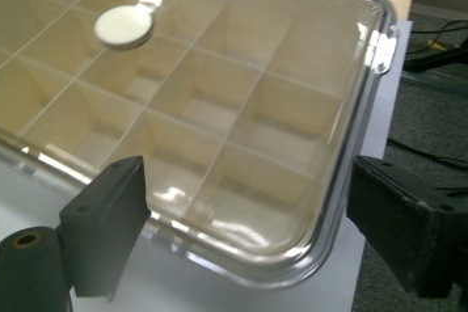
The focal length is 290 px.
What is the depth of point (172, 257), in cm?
18.5
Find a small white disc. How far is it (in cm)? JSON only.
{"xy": [123, 24], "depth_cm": 17.3}
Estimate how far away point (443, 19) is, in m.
1.264
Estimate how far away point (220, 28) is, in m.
0.242
